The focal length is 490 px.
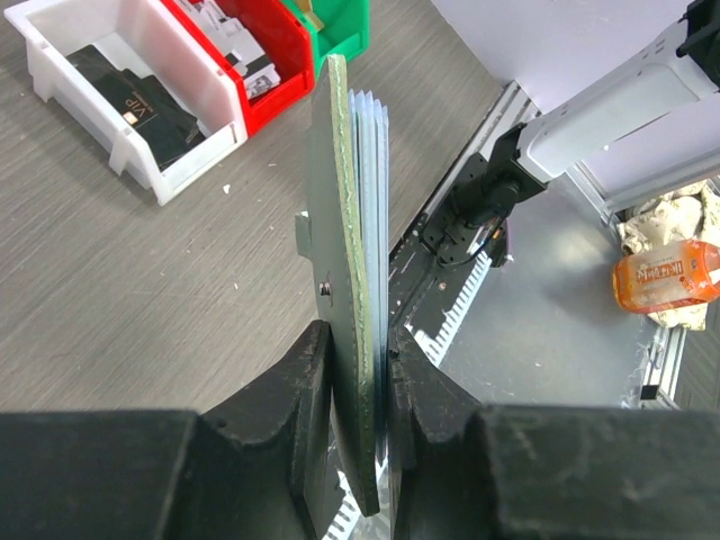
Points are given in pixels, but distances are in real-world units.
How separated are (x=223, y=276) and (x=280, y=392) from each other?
0.424m

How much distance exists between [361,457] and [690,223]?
3.173ft

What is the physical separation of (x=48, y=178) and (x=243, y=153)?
190 mm

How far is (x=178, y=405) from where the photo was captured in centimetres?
44.2

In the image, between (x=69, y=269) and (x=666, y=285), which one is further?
(x=666, y=285)

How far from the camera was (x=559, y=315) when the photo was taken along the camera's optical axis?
760mm

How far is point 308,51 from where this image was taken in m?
0.539

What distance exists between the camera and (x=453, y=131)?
29.05 inches

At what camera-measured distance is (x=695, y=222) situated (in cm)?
87.6

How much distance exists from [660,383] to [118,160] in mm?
917

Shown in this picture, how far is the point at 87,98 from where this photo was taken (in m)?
0.396

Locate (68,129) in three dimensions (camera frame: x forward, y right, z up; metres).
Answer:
(0.452, -0.272, 0.131)

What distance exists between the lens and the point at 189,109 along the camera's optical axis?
0.512m

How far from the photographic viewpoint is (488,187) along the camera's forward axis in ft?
1.979

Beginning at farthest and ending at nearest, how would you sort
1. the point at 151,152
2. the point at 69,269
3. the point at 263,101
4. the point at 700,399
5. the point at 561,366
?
the point at 700,399, the point at 561,366, the point at 263,101, the point at 151,152, the point at 69,269

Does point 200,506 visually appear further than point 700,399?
No

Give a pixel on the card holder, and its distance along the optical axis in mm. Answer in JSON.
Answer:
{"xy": [331, 225], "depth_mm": 120}

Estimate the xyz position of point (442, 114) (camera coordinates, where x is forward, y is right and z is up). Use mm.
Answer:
(735, 125, 236)
